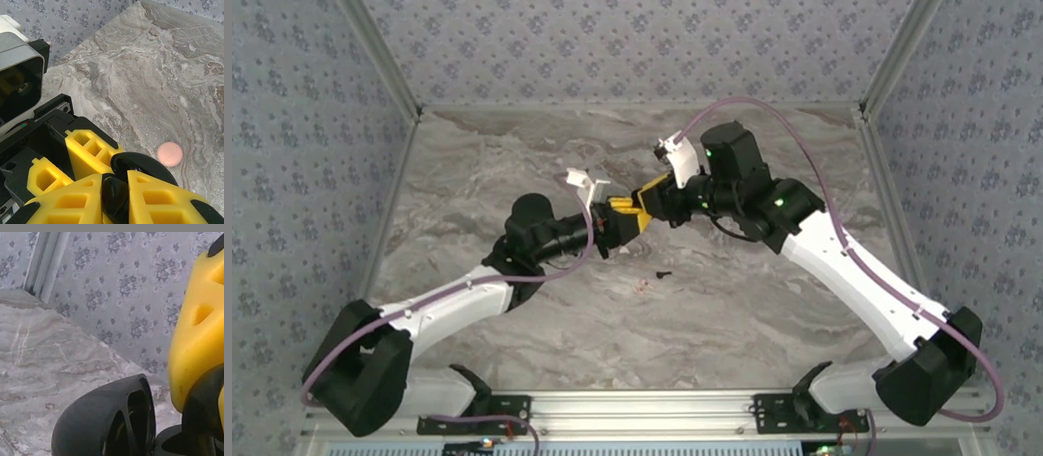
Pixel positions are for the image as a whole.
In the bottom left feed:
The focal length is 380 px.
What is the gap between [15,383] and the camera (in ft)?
1.760

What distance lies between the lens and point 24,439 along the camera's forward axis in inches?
17.80

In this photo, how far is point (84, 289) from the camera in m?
0.840

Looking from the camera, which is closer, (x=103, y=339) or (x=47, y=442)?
(x=47, y=442)

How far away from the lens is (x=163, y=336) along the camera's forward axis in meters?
0.777

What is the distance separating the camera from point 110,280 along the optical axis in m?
0.805

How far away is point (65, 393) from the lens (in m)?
0.557

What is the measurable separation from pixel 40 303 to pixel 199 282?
73.1 cm

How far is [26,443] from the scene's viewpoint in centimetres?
44.6

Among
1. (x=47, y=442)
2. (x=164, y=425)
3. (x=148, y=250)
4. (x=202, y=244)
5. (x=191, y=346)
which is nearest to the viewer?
(x=191, y=346)

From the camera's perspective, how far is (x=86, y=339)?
729mm

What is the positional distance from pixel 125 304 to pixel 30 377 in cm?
30.9

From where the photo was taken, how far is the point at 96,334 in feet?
2.800

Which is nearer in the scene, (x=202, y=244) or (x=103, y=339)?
(x=202, y=244)

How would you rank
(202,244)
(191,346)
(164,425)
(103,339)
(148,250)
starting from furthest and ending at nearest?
(103,339)
(148,250)
(202,244)
(164,425)
(191,346)

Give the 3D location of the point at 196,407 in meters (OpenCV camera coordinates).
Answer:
(0.015, 0.011, 0.065)

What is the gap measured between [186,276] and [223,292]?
67.1cm

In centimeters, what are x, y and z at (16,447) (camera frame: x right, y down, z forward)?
(-10.5, 11.7, 43.6)

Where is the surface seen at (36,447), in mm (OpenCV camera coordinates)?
(-86, 120, 446)

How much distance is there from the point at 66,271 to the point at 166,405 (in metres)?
0.387

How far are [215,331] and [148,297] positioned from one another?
714mm

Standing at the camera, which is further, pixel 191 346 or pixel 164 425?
pixel 164 425

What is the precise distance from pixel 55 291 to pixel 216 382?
2.736 feet
